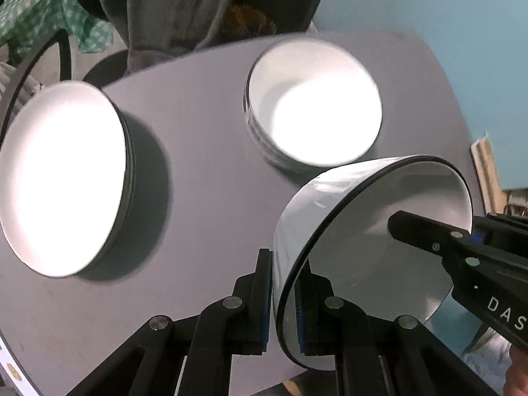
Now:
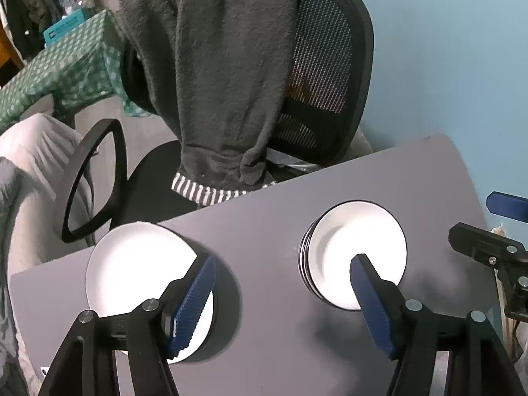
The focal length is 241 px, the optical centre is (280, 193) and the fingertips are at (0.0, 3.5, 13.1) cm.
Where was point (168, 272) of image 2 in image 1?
[86, 153]
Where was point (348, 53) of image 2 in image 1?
out of view
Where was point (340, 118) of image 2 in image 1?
out of view
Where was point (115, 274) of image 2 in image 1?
[30, 161]
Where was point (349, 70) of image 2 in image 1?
out of view
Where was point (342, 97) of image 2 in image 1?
out of view
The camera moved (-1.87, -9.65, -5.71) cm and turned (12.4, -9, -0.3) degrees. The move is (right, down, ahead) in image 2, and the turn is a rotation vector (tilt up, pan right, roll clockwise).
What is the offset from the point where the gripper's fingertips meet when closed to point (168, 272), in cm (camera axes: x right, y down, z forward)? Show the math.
In image 1: (86, 153)
Lens distortion: too large to triangulate
Estimated depth ≈ 24.8 cm
Right of the camera ≈ -13.1 cm
Down from the camera ≈ 9.3 cm
From the fingertips = (right, down, depth) - fingertips = (-13.1, 9.3, 24.8) - (0.0, 3.5, 13.1) = (-13.1, 5.8, 11.7) cm
Between the fingers? no
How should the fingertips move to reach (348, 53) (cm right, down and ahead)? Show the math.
In image 1: out of view, so can't triangulate
Estimated depth ≈ 26.2 cm
Right of the camera ≈ 8.7 cm
Down from the camera ≈ -18.0 cm
From the fingertips = (right, down, depth) - fingertips = (8.7, -18.0, 26.2) - (0.0, 3.5, 13.1) = (8.7, -21.5, 13.1) cm
Between the fingers? no
